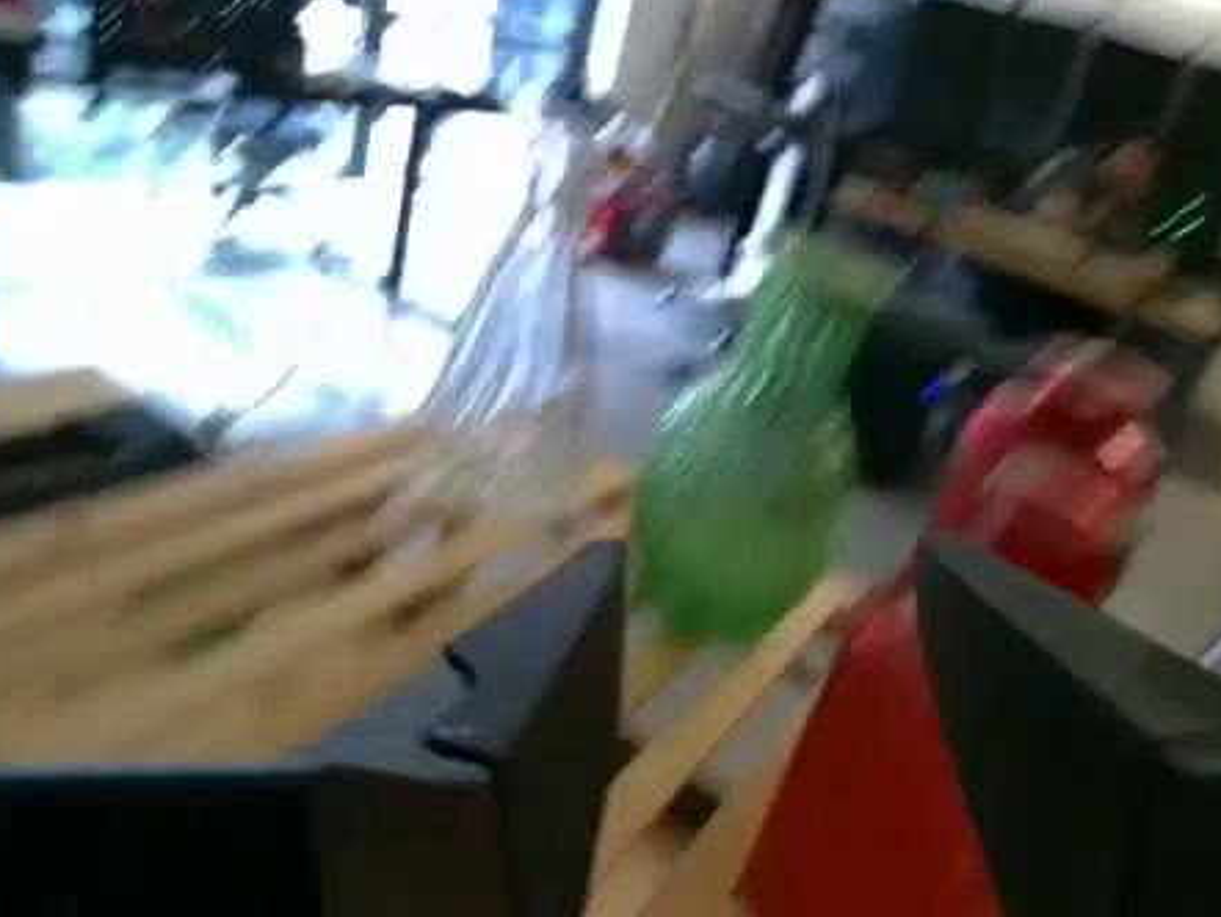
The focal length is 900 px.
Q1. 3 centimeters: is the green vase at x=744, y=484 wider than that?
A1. yes

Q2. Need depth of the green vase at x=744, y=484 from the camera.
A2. 27.6 centimeters

